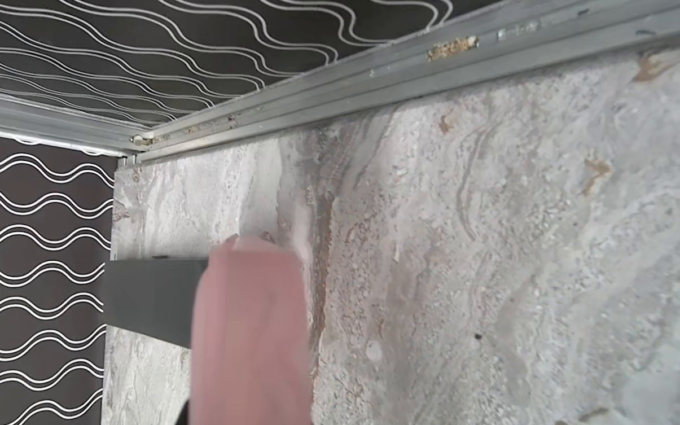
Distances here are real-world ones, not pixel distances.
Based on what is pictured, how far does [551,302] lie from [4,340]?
0.525 meters

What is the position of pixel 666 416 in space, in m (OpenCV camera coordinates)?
(0.109, 0.066, 0.165)

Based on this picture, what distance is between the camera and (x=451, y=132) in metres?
0.211

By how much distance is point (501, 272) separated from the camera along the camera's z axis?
0.641 ft

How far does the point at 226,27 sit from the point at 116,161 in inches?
13.78

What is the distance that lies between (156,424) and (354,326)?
265 mm

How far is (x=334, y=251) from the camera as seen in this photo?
246 mm

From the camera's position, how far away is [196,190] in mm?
336

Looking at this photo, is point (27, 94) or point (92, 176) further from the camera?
point (92, 176)

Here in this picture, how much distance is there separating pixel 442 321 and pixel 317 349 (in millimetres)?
81

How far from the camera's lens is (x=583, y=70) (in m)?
0.185

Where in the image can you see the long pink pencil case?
(252, 342)

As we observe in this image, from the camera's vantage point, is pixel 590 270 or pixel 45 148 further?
pixel 45 148

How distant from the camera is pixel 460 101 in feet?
0.687

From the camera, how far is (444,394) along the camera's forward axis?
8.09 inches

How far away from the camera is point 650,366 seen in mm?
168

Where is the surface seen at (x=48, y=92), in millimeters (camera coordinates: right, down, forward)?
(-301, -117, 331)

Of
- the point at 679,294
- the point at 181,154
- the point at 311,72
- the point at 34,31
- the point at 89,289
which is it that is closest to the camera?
the point at 679,294
